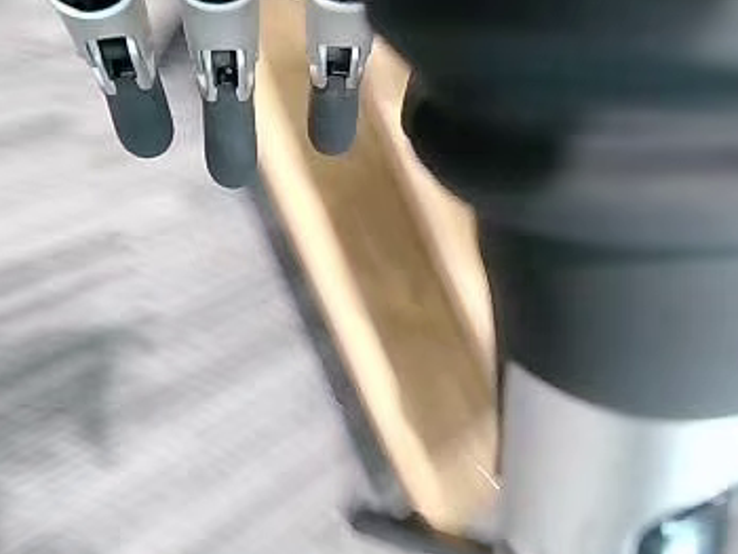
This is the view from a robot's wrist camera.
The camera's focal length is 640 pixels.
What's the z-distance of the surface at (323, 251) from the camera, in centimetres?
about 57.0 cm
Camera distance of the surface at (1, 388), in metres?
about 0.506 m
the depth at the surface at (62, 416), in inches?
about 21.0 in
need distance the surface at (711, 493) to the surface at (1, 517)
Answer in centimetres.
about 56.9 cm
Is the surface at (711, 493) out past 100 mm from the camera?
no
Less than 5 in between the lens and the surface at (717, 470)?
yes
